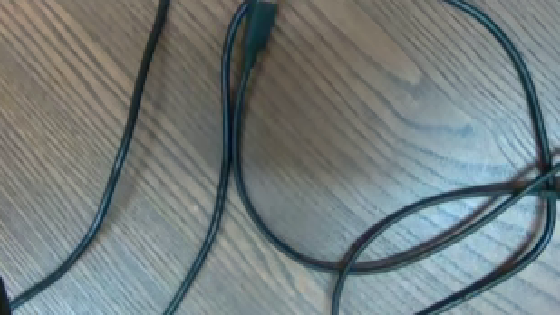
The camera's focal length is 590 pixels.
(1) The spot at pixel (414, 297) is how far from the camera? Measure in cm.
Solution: 33.5 cm
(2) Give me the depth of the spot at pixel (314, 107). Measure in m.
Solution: 0.330 m
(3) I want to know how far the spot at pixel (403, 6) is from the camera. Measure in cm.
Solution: 31.9 cm
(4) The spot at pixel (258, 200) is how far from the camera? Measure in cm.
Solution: 33.9 cm
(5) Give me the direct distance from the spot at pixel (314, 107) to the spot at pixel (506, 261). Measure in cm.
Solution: 13.6 cm
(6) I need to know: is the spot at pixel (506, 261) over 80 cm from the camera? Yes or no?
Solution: no
